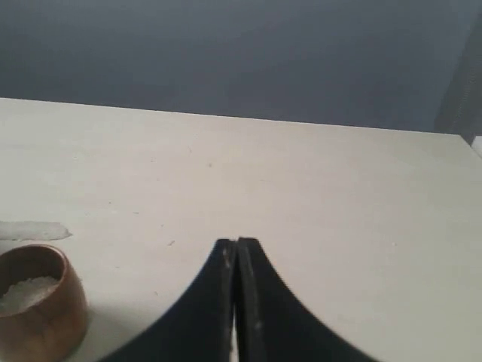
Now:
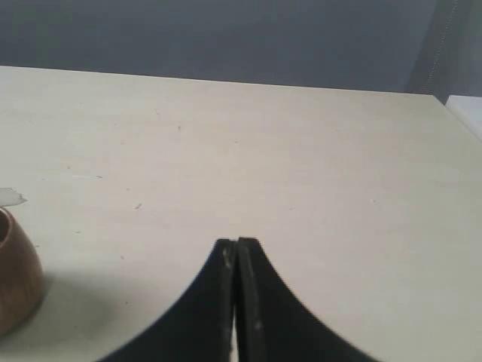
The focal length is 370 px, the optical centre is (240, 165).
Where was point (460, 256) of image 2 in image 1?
[480, 305]
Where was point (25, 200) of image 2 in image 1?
[70, 234]
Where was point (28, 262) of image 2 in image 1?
[77, 299]
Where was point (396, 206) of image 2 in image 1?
[418, 251]
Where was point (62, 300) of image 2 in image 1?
[102, 333]
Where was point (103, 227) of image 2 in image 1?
[139, 263]
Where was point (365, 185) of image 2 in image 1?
[387, 228]
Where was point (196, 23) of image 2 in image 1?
[226, 60]
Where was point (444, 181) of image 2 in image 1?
[467, 226]
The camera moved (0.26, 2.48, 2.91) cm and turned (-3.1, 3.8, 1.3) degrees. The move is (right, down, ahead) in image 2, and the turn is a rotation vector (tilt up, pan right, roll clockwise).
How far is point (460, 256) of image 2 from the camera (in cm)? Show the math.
In image 1: (480, 305)
Lens distortion: small
Corrected for the turn = (480, 305) rotated by (3.1, -3.8, -1.3) degrees = (445, 273)
Disparity in y = 273 - 256 = 17 px
Pixels from centre = 273 - 165 = 108 px
Depth = (focal length · move down - pixels from centre · move ahead) / disparity = (370 · 2.48 - 108 · 2.91) / 17 = (917.6 - 314.28) / 17 = 603.32 / 17 = 35.5 cm
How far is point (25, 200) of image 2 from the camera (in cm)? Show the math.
In image 1: (70, 234)
Lens distortion: small
Corrected for the turn = (70, 234) rotated by (3.1, -3.8, -1.3) degrees = (42, 220)
Disparity in y = 220 - 200 = 20 px
Pixels from centre = 220 - 165 = 55 px
Depth = (focal length · move down - pixels from centre · move ahead) / disparity = (370 · 2.48 - 55 · 2.91) / 20 = (917.6 - 160.05) / 20 = 757.55 / 20 = 37.9 cm
